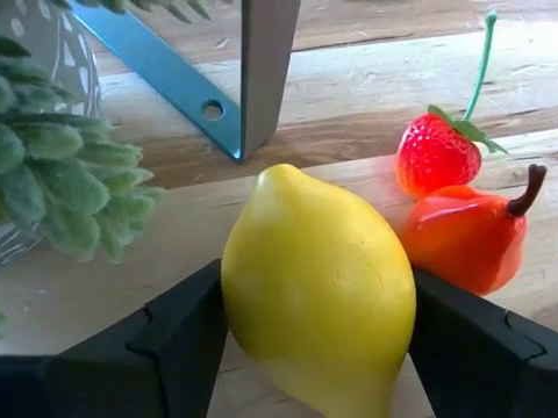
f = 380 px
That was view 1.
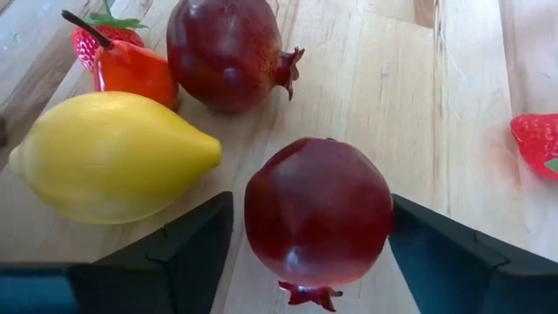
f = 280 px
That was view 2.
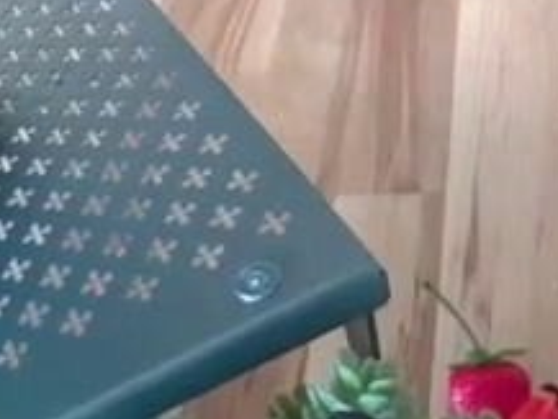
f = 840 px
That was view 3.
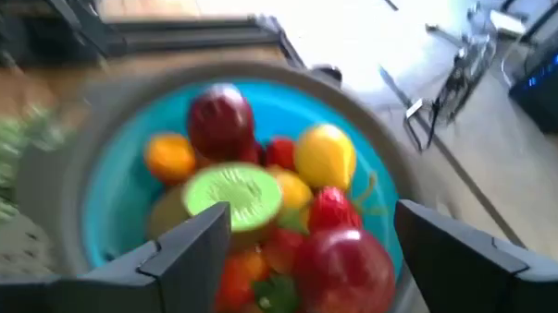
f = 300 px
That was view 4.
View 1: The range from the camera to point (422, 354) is 84mm.
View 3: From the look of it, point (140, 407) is 172mm from the camera.
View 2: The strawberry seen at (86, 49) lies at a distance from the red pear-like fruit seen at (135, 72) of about 37mm.
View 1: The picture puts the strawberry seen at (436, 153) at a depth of 109mm.
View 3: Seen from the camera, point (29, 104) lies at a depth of 246mm.
